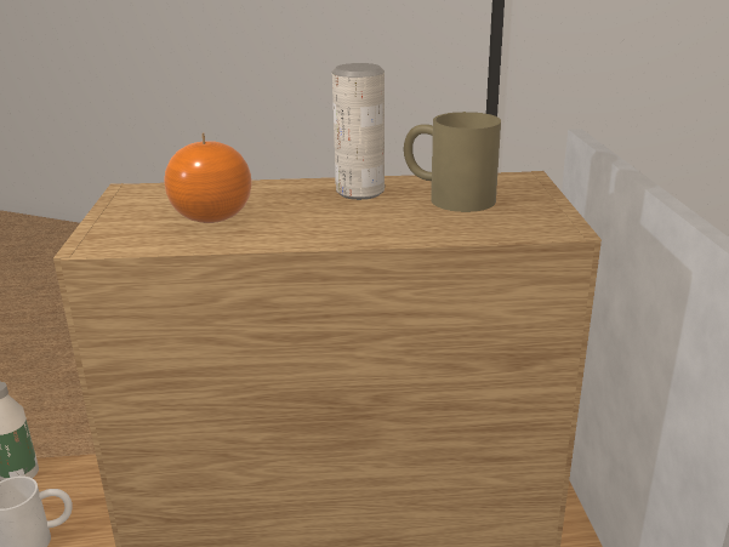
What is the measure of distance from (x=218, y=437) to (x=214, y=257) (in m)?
0.201

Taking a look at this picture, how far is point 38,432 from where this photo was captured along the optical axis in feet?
7.936

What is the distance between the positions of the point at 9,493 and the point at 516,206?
2.603ft

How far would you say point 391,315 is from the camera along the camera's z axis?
2.347 ft

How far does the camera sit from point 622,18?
2.658 meters

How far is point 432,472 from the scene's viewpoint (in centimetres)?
80.1

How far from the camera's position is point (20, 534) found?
1.003 meters

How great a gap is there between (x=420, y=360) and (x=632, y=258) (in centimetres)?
31.7

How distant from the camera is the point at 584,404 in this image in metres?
1.071

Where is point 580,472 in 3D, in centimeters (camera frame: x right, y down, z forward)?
(31.6, 29.1, 110.0)

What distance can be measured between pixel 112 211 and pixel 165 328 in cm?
15.5

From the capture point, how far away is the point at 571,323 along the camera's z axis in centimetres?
72.9

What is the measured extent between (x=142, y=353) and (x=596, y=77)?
2444 mm

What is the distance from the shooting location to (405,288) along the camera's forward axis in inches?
27.68

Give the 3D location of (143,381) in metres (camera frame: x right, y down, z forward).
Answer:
(-0.215, 0.105, 0.734)

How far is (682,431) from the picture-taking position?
0.790 m

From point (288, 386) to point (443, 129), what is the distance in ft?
0.969

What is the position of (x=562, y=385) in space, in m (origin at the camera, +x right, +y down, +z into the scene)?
(0.199, 0.113, 0.760)
